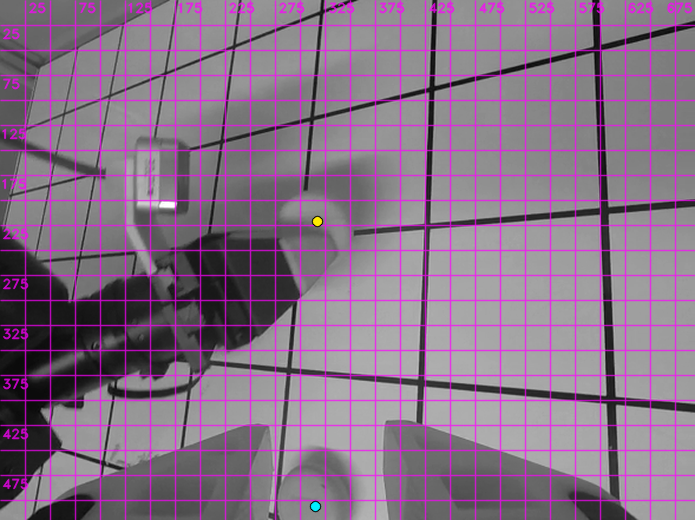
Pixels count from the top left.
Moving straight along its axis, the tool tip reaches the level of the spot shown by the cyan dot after 0.13 m.
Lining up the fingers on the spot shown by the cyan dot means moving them 0.00 m to the left and 0.18 m down.
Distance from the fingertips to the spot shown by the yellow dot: 0.20 m.
